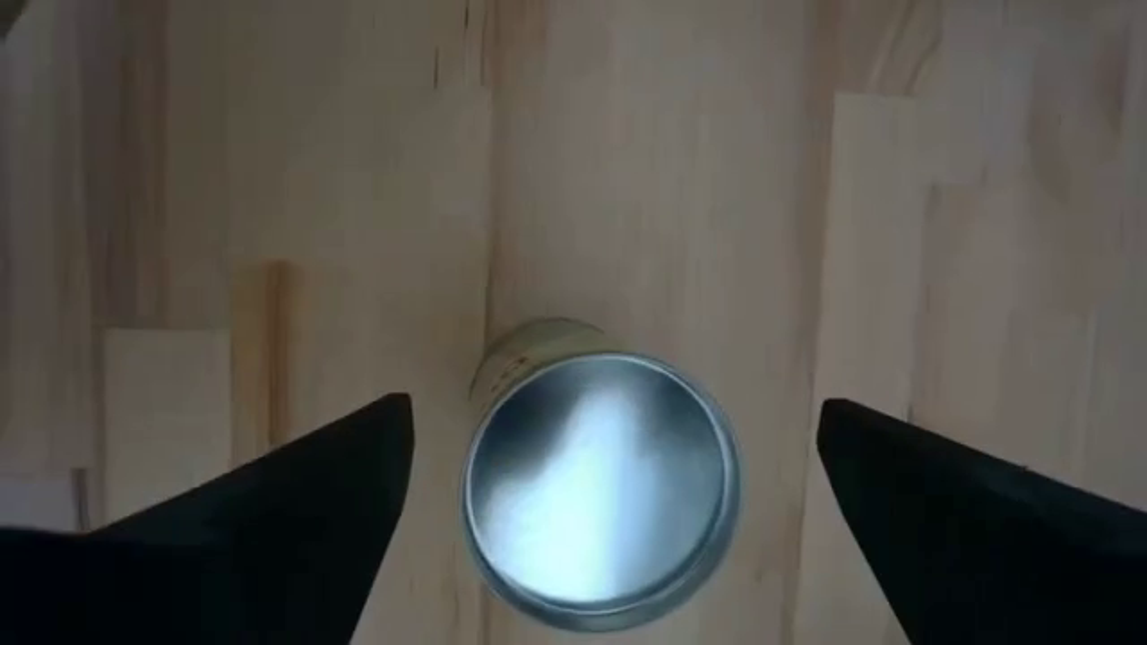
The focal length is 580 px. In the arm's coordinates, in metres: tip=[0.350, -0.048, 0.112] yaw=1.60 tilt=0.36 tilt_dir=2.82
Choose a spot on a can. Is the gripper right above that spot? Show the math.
Can: at (603, 488)
Where the gripper would land: (612, 414)
Offset right in the image ≈ -0.001 m
Offset up in the image ≈ -0.017 m
Image right, in the arm's axes = (cos(yaw), sin(yaw)) = (cos(1.60), sin(1.60)) = (-0.029, 1.000)
Image up, in the arm's axes = (-sin(yaw), cos(yaw)) = (-1.000, -0.029)
Move = offset right × image right + offset up × image up = -0.001 × (-0.029, 1.000) + (-0.017) × (-1.000, -0.029) = (0.017, -0.001) m
New position = tip + move = (0.350, -0.048) + (0.017, -0.001) = (0.367, -0.049) m
Length of the move = √(0.017² + (-0.001)²) = 0.017 m
Lined up (within 0.02 m)? 0.017 < 0.02, so yes
